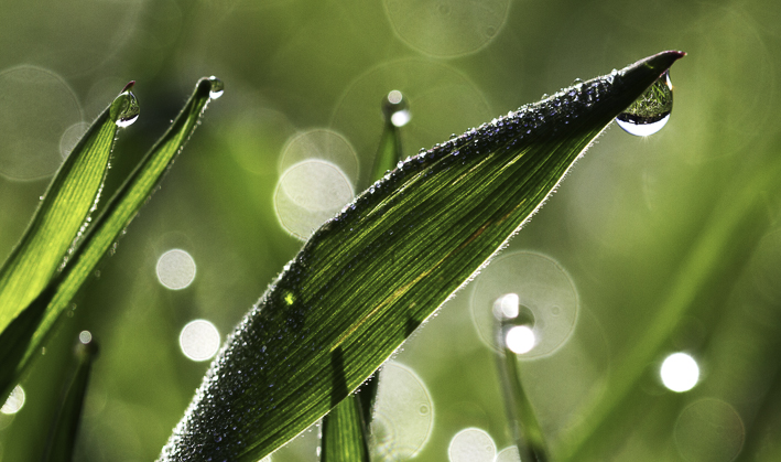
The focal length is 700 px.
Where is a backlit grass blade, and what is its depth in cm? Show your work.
Position in the image: (120, 212)
Endpoints: (17, 373), (215, 79)
Size in the image = √((215 − 17)² + (373 − 79)²) = 354 px
True size ≈ 1.5 cm
Distance from the camera = focal length × true size ÷ size in the image = 700 × 1.5 ÷ 354 = 3.0 cm
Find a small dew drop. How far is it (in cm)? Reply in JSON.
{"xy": [649, 109], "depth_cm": 2.8}
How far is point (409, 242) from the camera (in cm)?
2.5
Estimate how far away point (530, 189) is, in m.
0.024
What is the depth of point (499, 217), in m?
0.025
